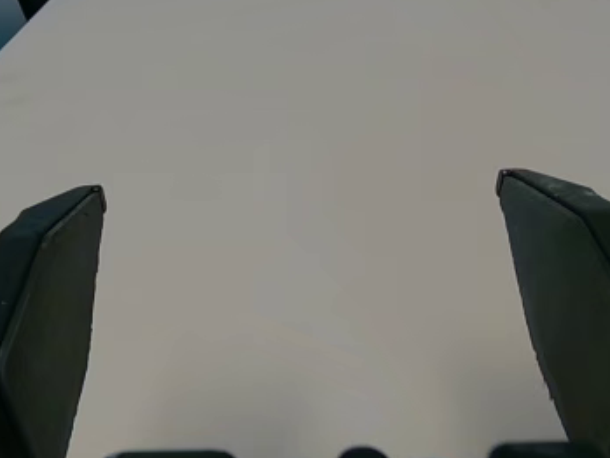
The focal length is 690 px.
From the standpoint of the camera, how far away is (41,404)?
88 mm

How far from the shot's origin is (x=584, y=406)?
0.096 metres

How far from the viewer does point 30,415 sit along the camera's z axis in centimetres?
8.3

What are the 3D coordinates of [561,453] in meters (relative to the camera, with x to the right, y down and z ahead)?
(0.024, 0.021, 0.068)

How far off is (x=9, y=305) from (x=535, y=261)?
0.079m

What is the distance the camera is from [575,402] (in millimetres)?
98

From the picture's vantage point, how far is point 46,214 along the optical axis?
0.344ft

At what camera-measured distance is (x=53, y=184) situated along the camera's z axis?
29.1 cm

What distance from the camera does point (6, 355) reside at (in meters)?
0.078

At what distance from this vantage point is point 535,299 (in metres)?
0.113

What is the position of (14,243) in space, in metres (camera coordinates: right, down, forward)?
(-0.041, 0.002, 0.095)

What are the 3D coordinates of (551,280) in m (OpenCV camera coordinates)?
(0.037, 0.008, 0.107)

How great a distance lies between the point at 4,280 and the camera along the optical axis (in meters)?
0.089
